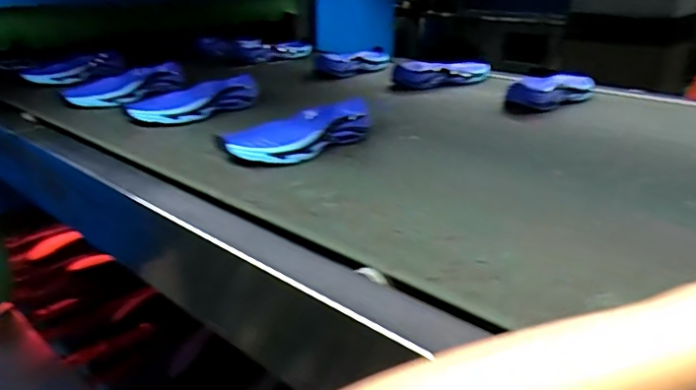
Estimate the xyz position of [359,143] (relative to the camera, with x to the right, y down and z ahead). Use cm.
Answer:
(1.3, -6.2, 66.3)

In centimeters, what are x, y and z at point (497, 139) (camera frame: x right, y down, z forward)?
(18.6, -6.9, 69.5)

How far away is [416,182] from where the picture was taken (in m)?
0.56

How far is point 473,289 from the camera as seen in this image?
395mm

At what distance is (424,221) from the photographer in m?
0.48

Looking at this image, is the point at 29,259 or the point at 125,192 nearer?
the point at 125,192

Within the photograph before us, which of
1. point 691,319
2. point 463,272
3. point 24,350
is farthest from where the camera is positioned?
point 24,350

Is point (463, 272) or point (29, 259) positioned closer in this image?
point (463, 272)

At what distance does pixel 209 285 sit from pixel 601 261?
0.82m

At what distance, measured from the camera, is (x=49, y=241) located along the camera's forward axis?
3.623ft

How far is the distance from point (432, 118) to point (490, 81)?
235 millimetres

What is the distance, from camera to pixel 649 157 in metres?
0.63

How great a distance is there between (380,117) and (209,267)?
0.50 meters

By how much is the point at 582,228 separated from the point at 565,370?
0.872ft

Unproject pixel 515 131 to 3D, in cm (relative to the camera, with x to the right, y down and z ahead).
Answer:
(21.8, -8.3, 72.7)

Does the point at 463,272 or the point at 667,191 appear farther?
the point at 667,191

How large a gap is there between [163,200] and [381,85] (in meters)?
0.52

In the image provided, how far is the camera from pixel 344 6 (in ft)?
4.38

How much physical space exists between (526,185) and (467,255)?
162 millimetres

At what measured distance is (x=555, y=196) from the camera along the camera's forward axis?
0.53 meters

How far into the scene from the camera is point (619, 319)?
244 mm

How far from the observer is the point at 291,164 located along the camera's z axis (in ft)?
1.98

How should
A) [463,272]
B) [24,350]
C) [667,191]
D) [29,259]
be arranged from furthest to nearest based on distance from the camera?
1. [29,259]
2. [24,350]
3. [667,191]
4. [463,272]
